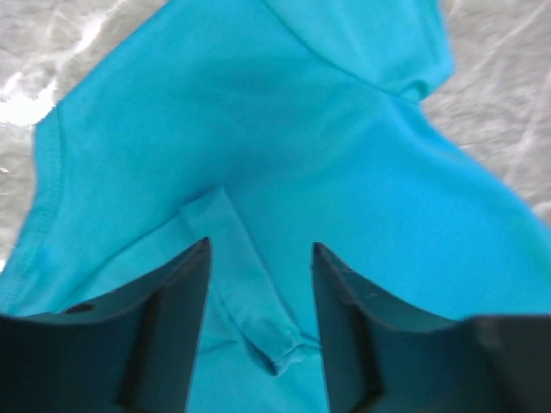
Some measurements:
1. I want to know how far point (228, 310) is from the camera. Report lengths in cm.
Somewhere near 25.6 cm.
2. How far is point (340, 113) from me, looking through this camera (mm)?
Estimated at 248 mm.
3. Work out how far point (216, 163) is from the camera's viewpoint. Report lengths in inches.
Somewhere near 9.0 in.
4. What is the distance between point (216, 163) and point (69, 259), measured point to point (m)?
Best guess: 0.109 m.
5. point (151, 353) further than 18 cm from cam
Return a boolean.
false
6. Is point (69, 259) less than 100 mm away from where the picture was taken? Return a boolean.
false
